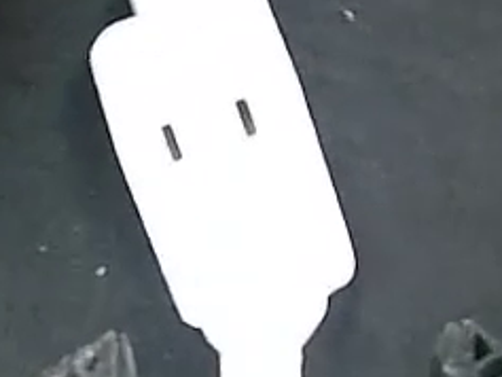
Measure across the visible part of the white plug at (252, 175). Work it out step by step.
Real size ≈ 2.9 cm
Endpoints: (141, 215), (320, 151)
Apparent size = √((320 - 141)² + (215 - 151)²) = 190 px
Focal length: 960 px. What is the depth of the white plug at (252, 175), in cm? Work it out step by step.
Distance = focal length · real size / apparent size = 960 · 2.9 / 190 = 14.7 cm
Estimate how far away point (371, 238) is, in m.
0.17
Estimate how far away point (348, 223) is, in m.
0.17
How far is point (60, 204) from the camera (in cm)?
16.4
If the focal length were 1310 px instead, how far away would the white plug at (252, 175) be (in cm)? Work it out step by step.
Distance = focal length · real size / apparent size = 1310 · 2.9 / 190 = 20.0 cm
